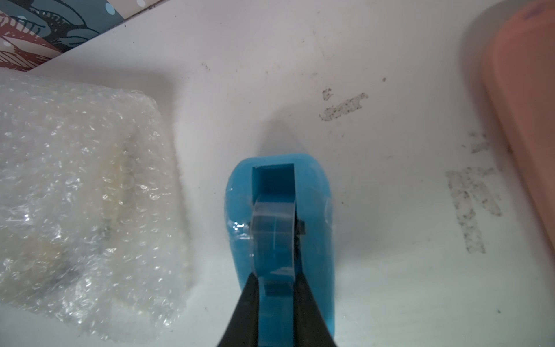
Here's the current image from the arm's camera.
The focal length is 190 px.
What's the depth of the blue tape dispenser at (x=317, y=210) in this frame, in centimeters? It's 9 centimeters away.
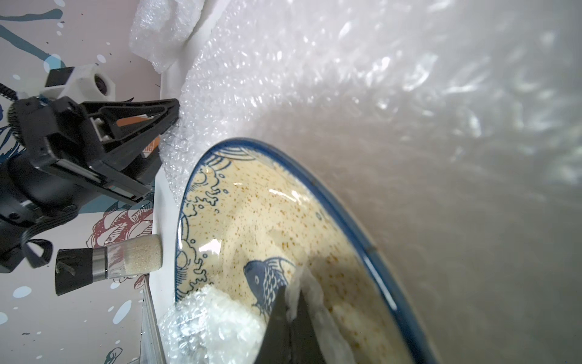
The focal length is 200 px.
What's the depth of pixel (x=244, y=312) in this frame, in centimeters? It's 13 centimeters away.
